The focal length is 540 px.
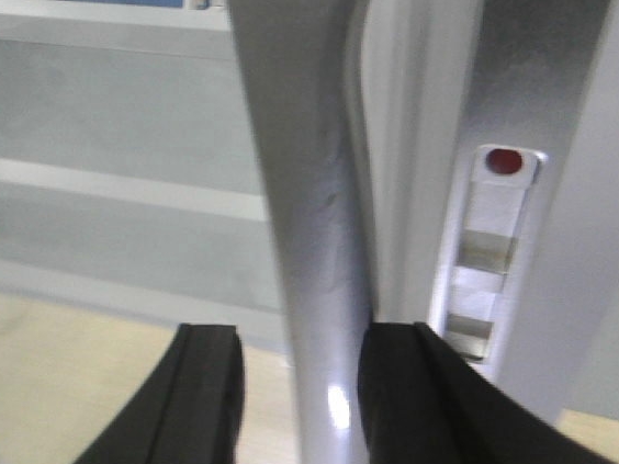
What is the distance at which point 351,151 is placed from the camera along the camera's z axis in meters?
0.126

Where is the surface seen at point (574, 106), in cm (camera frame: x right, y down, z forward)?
(7.2, -3.4, 15.0)

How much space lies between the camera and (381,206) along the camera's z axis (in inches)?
8.90

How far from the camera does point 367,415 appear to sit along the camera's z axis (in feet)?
0.350

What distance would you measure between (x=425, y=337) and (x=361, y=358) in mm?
18

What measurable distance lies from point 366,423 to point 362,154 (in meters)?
0.060

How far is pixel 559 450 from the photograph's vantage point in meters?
0.072

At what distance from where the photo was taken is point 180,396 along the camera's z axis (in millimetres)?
88

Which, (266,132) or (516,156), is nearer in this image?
(266,132)

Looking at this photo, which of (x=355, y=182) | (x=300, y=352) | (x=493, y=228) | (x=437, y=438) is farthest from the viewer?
(x=493, y=228)

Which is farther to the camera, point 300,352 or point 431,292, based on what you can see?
point 431,292

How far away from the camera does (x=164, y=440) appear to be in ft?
0.256

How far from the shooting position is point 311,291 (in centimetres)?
14.5

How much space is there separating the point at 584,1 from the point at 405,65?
6.7cm

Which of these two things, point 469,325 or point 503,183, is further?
point 469,325

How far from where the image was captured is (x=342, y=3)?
10.6 cm

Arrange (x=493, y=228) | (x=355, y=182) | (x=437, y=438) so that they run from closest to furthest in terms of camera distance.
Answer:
1. (x=437, y=438)
2. (x=355, y=182)
3. (x=493, y=228)

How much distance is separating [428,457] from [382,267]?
0.530ft

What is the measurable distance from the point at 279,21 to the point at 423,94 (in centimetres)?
9.0

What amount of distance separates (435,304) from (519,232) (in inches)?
2.21

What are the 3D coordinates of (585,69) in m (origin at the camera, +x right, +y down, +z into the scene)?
(0.070, -0.041, 0.140)

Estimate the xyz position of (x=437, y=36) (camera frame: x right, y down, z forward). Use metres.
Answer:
(0.038, -0.059, 0.163)

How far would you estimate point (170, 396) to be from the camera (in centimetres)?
8.8
